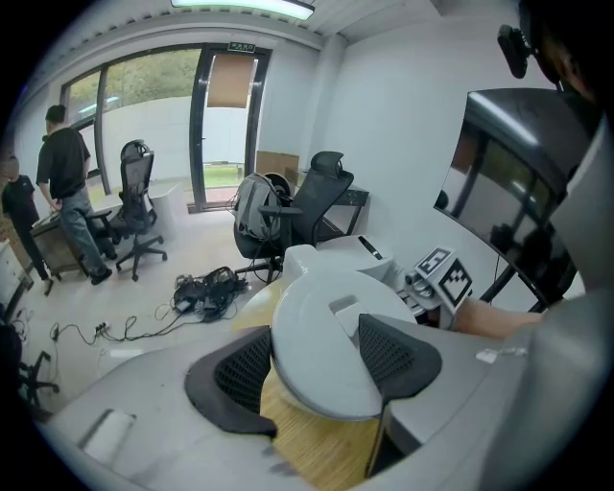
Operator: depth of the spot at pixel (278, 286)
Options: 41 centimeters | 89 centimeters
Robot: 41 centimeters
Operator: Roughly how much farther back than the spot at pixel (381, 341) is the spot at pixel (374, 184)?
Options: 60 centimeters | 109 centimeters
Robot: 109 centimeters
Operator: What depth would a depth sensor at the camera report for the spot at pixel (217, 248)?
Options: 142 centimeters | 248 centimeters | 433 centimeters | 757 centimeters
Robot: 142 centimeters
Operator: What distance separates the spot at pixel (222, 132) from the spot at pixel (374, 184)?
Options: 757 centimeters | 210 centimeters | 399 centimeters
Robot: 210 centimeters
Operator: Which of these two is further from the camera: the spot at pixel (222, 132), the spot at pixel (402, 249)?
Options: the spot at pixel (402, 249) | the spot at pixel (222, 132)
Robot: the spot at pixel (222, 132)
